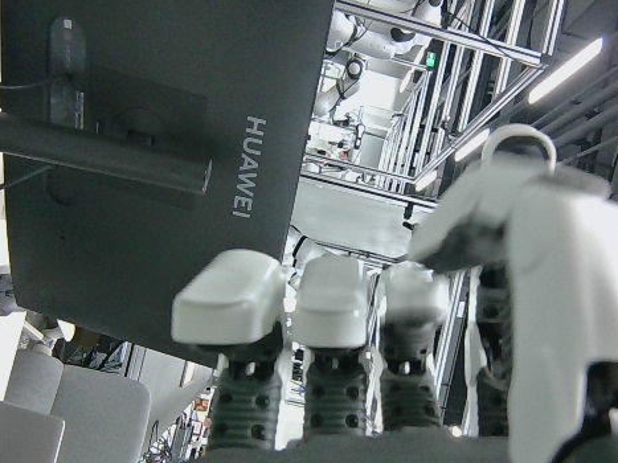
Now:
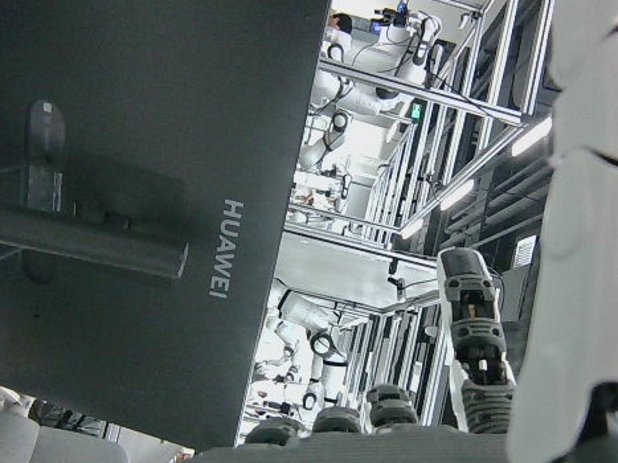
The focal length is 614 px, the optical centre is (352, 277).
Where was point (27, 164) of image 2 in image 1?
[49, 81]
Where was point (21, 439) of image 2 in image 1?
[47, 377]
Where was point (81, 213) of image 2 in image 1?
[104, 131]
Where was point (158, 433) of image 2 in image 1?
[180, 353]
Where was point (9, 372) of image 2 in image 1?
[35, 293]
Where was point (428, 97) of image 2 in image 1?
[444, 37]
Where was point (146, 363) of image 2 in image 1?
[170, 284]
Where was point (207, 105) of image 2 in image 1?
[227, 17]
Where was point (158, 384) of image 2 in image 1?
hidden
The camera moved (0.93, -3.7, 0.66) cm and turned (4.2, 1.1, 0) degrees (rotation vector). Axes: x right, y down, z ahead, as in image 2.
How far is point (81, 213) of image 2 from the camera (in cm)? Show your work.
Match in image 1: (104, 131)
Lens distortion: small
Corrected for the turn = (104, 131) rotated by (-4.2, -1.1, 0) degrees = (94, 177)
Shift in y = 177 - 213 = -36 px
Pixels from centre = 177 - 277 = -100 px
Depth = (focal length * move down - pixels from centre * move ahead) / shift = (614 * (-3.7) - (-100) * 0.66) / (-36) = (-2271.8 - (-66)) / (-36) = -2205.8 / (-36) = 61.3 cm
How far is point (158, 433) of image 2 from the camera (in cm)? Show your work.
Match in image 1: (180, 353)
Lens distortion: small
Corrected for the turn = (180, 353) rotated by (-4.2, -1.1, 0) degrees = (165, 400)
Shift in y = 400 - 433 = -33 px
Pixels from centre = 400 - 277 = 123 px
Depth = (focal length * move down - pixels from centre * move ahead) / shift = (614 * (-3.7) - 123 * 0.66) / (-33) = (-2271.8 - 81.18) / (-33) = -2352.98 / (-33) = 71.3 cm
